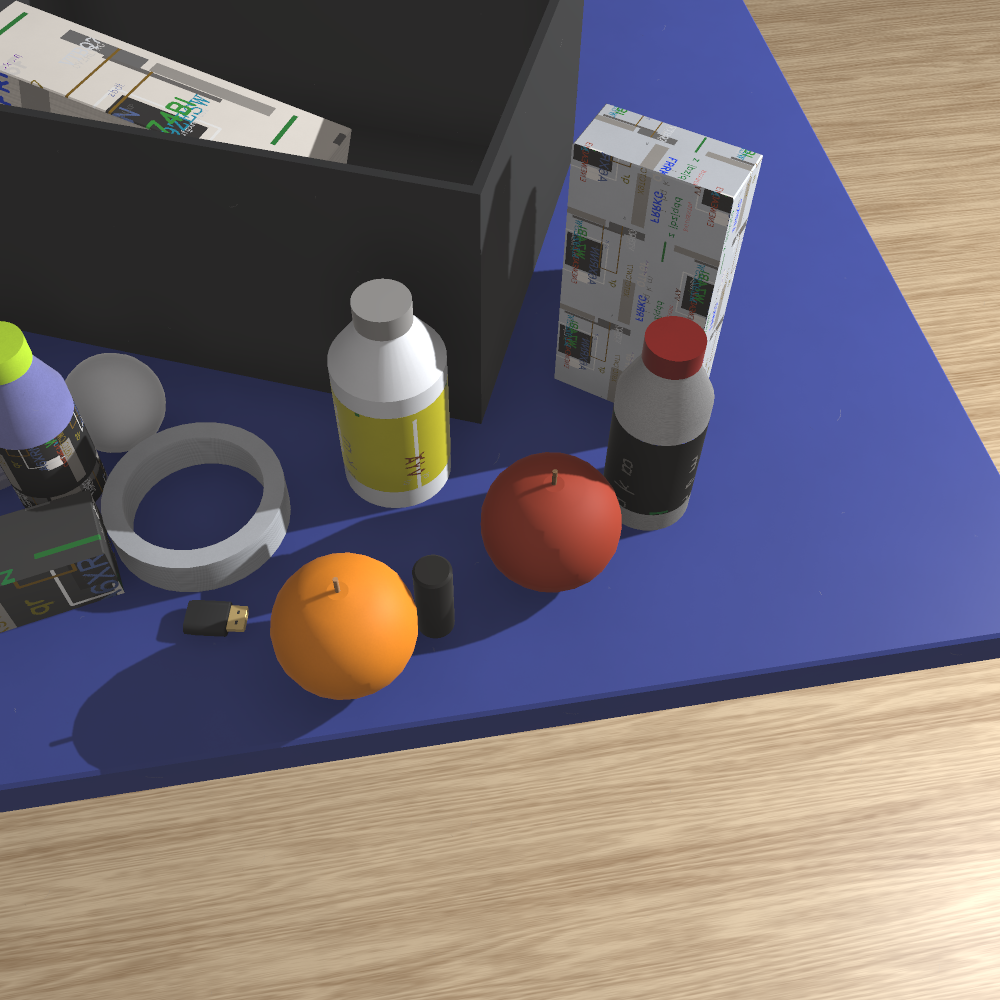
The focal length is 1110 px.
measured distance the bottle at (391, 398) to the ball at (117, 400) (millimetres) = 164
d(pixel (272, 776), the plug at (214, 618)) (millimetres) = 850
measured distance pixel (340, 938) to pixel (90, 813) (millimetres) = 344
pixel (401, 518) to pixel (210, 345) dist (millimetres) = 164
